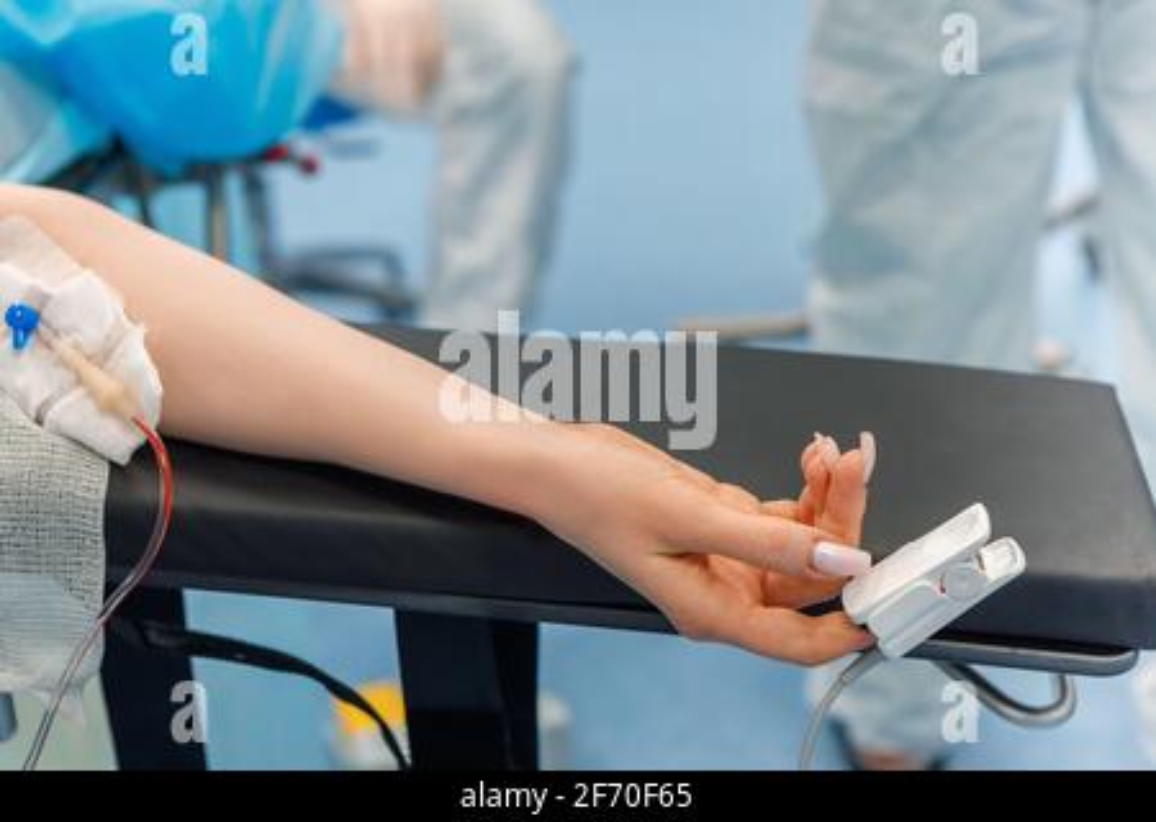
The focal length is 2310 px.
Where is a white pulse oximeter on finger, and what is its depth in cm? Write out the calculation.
Position in the image: (933, 581)
Edges: (856, 622), (1013, 540)
Size in pixels = √((1013 - 856)² + (622 - 540)²) = 177 px
Actual size ≈ 6.0 cm
Distance from the camera = focal length · actual size / size in pixels = 2310 · 6.0 / 177 = 78.3 cm
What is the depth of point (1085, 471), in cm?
86.3
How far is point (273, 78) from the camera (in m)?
1.051
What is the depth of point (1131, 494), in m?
0.852
